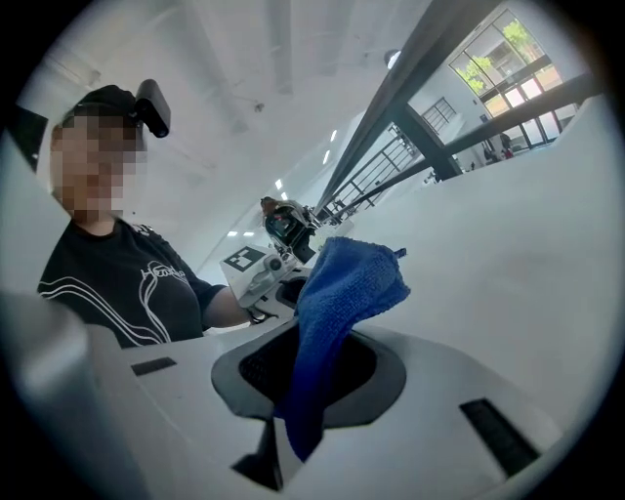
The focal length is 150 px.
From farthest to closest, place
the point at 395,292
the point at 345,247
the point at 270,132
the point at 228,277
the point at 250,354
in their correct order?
the point at 270,132 > the point at 228,277 > the point at 345,247 > the point at 395,292 > the point at 250,354

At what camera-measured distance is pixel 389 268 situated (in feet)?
0.264

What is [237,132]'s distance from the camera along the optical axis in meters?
2.762

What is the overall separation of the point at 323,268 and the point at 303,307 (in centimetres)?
2.9

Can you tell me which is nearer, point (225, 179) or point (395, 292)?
point (395, 292)

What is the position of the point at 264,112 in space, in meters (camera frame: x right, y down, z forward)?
(-1.160, -3.189, 2.686)

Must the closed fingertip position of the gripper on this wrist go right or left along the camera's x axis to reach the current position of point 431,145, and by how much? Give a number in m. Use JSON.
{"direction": "right", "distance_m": 0.326}

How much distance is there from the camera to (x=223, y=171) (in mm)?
3111

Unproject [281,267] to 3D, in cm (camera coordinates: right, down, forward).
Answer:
(-4.8, 3.1, 22.2)

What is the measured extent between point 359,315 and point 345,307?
0.034 feet

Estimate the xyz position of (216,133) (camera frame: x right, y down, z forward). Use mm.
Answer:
(-2054, -2418, 2332)

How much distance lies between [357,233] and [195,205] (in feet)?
13.839

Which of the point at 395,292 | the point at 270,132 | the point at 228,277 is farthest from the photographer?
the point at 270,132

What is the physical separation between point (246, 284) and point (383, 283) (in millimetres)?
184

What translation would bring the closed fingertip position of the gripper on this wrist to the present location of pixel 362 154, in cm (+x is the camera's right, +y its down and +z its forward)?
(23.0, -46.8, 47.5)

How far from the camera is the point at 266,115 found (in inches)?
108.49

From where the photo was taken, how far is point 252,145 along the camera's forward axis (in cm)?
311.2

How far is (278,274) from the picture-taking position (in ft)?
0.716

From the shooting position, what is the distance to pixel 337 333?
7.2 centimetres

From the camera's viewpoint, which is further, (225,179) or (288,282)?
(225,179)

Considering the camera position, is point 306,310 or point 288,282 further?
point 288,282

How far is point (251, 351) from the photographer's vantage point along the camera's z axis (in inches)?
2.40

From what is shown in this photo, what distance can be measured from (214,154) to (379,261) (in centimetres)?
415.0

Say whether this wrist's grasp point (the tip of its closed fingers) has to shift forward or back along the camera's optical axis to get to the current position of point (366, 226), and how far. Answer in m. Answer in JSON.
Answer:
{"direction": "forward", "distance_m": 0.377}

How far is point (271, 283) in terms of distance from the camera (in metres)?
0.211

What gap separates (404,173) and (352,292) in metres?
0.591

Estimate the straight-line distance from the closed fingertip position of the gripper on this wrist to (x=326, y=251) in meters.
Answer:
0.053
